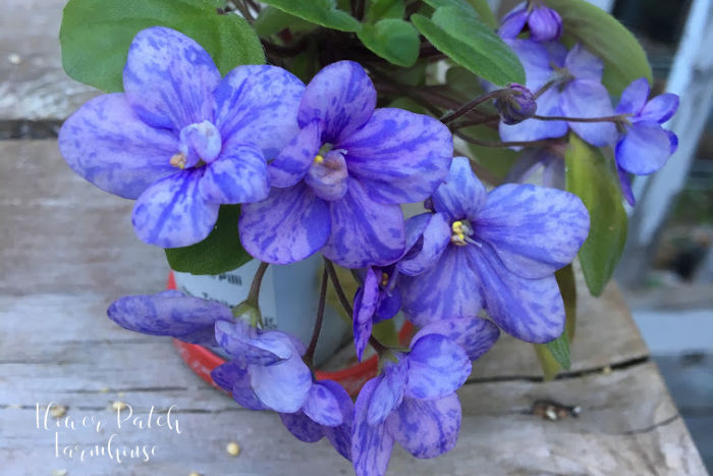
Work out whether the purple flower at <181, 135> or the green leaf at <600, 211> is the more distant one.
The green leaf is the more distant one.
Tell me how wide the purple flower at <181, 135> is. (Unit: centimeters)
The purple flower at <181, 135>: about 4.7 cm.
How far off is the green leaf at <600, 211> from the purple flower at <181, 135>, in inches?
Looks like 4.3 in.
